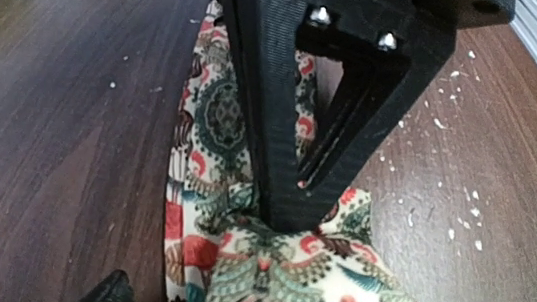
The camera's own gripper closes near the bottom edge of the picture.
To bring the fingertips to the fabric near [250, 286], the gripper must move 0.0 centimeters to the right, 2.7 centimeters up and 1.7 centimeters back.
